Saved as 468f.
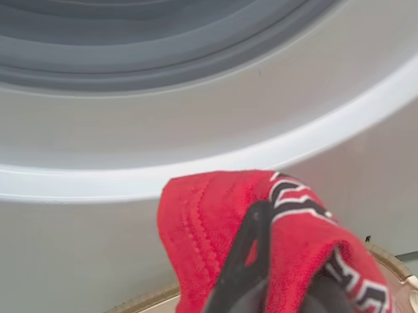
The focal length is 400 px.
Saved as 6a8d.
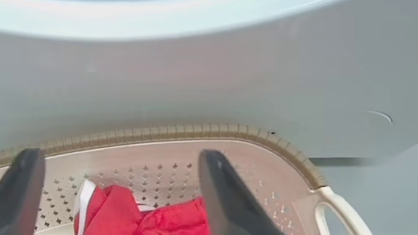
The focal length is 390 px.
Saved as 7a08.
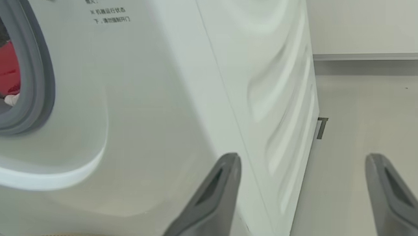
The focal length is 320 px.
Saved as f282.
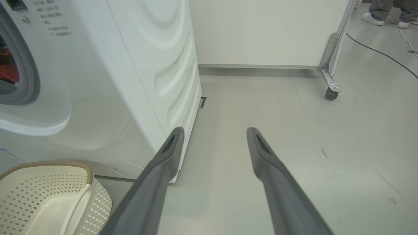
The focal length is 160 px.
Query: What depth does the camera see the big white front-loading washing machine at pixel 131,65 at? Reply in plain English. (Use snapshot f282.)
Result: Roughly 25.3 centimetres.
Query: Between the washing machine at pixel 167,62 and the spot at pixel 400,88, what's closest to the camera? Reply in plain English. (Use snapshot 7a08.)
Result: Going with the washing machine at pixel 167,62.
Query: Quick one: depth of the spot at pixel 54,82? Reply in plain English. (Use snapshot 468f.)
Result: I'd estimate 22.3 centimetres.
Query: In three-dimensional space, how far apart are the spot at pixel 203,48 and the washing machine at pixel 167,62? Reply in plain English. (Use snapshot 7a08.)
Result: Best guess: 4.4 centimetres.
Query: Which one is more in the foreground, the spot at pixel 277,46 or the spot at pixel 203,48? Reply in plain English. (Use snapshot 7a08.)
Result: The spot at pixel 203,48 is closest.
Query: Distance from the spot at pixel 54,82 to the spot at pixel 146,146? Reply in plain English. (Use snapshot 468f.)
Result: Around 6.3 centimetres, point to point.
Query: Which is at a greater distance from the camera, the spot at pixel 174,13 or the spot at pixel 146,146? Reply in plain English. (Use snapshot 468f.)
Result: It would be the spot at pixel 146,146.
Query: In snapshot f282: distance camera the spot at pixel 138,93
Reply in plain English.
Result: Looks like 27.6 centimetres.
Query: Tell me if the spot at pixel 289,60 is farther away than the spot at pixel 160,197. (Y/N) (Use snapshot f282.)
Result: Y
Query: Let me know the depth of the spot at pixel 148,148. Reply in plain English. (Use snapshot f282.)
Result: It's about 33.4 centimetres away.
